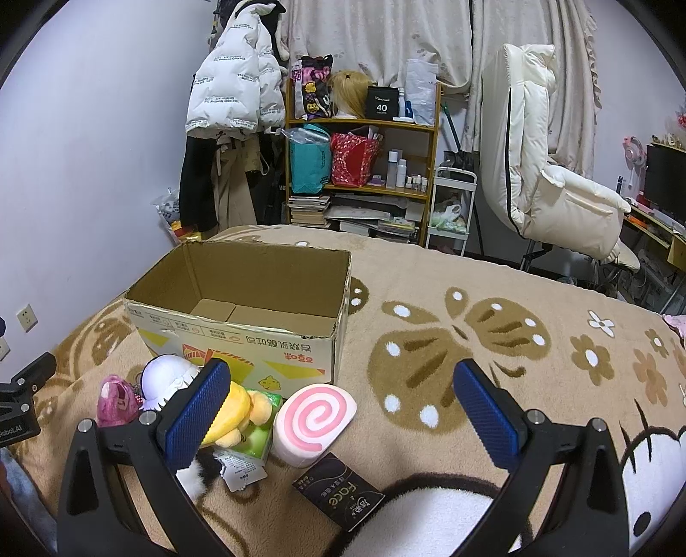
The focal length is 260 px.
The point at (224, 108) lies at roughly 30 in from the camera.
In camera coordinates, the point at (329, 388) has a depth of 9 in.
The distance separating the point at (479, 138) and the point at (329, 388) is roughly 52 in.
